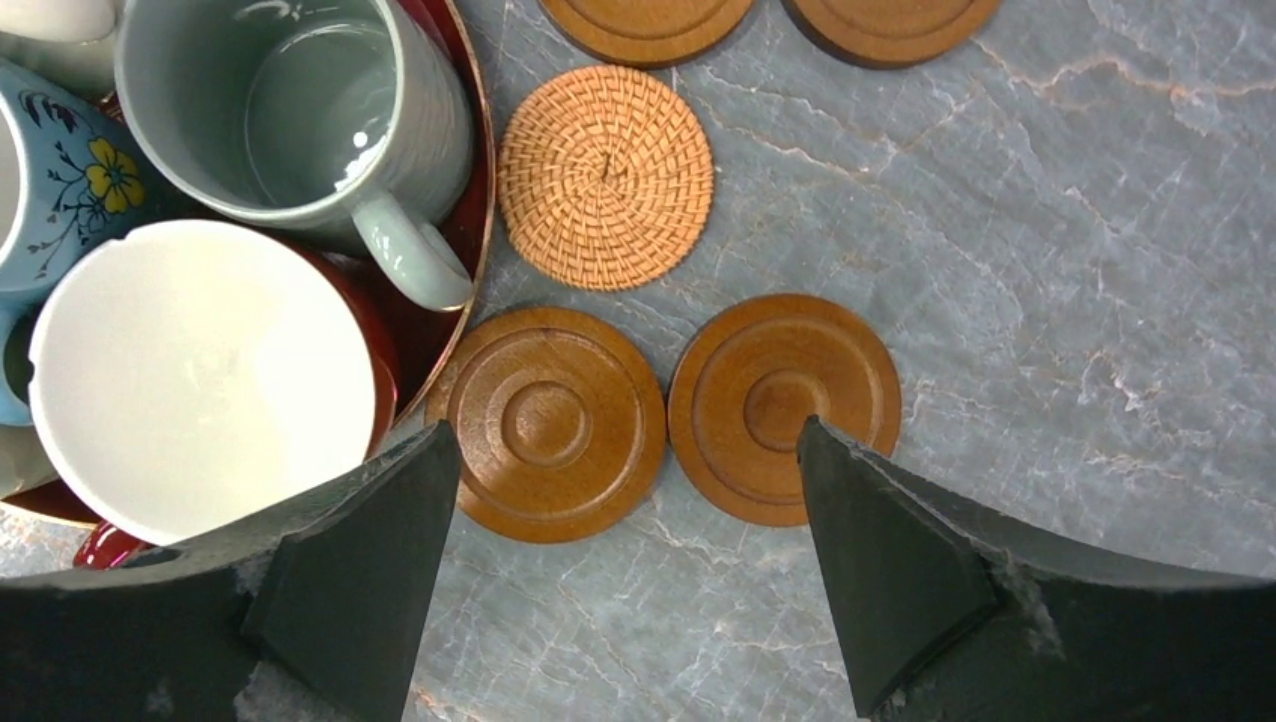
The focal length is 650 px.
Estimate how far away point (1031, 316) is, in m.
0.31
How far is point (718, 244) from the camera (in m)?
0.30
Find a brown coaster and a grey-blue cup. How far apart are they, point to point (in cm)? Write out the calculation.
Brown coaster: at (786, 360), depth ≈ 30.1 cm
Grey-blue cup: at (294, 106), depth ≈ 28.3 cm
Difference in the image plane ≈ 24.6 cm
Depth difference = 30.1 − 28.3 = 1.8 cm
Straight-line distance = √(difference in the image plane² + depth difference²) = √(24.6² + 1.8²) = 24.7 cm
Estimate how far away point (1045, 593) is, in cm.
6.0
